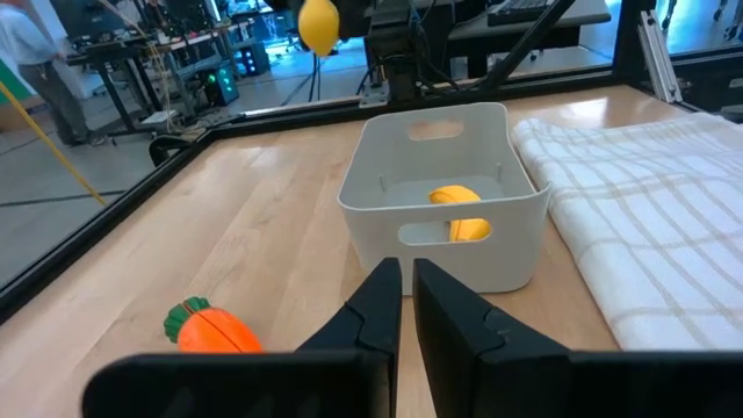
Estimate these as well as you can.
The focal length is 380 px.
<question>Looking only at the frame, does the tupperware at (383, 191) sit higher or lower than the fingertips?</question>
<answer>higher</answer>
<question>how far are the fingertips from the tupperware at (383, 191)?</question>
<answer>306 mm</answer>
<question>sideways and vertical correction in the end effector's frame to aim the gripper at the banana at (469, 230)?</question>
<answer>right 54 mm, down 44 mm</answer>
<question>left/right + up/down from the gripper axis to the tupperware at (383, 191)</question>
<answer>left 2 mm, down 63 mm</answer>
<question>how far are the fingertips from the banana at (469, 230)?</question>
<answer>159 mm</answer>
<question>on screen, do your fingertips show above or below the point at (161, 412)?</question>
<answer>above</answer>
